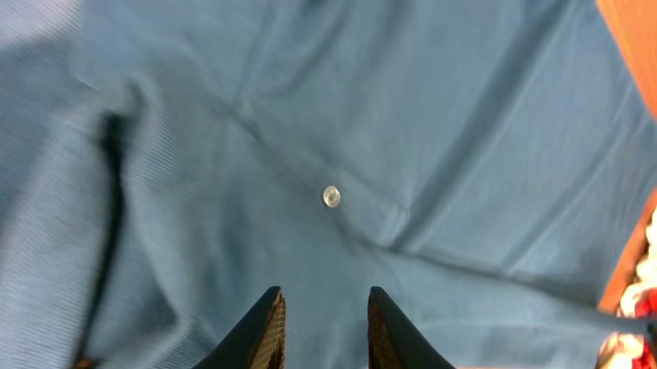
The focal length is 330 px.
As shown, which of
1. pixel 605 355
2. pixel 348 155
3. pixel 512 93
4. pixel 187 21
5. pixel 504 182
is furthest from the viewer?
pixel 605 355

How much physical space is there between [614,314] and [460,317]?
446mm

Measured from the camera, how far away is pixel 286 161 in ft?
0.599

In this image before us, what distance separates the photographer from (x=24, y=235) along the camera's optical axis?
0.132 metres

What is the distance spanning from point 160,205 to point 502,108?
258 mm

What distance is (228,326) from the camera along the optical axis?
18.8 centimetres

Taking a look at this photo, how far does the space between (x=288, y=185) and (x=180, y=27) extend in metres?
0.091

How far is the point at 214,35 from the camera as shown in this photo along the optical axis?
0.150 m

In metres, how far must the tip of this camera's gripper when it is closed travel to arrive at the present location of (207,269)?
0.101

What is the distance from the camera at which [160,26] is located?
0.454ft

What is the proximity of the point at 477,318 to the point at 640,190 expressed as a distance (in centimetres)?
36.5

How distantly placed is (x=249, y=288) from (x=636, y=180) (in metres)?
0.557

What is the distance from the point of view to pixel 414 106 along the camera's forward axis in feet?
0.723

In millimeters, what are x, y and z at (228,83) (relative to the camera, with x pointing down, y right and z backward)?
(-48, -48, -158)

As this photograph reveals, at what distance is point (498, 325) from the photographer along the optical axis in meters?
0.355

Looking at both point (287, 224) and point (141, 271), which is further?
point (287, 224)

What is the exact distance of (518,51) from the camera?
0.263 meters

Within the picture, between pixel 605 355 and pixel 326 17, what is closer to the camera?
pixel 326 17

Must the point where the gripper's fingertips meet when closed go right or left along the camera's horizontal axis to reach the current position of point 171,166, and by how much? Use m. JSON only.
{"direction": "left", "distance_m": 0.072}

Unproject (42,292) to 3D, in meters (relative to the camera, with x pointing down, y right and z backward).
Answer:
(0.045, -0.121, -0.139)

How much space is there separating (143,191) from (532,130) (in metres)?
0.311

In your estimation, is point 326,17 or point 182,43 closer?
point 182,43

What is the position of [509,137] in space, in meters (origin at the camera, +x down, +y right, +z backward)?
(-0.041, 0.154, -0.284)

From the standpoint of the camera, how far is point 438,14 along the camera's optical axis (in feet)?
0.698

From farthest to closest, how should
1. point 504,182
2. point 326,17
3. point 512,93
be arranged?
point 504,182 → point 512,93 → point 326,17

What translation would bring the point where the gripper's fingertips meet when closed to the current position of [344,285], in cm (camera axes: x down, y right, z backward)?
(3.4, 1.1, -13.1)

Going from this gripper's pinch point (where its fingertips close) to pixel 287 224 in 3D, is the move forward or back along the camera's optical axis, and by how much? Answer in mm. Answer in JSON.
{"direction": "forward", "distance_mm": 97}
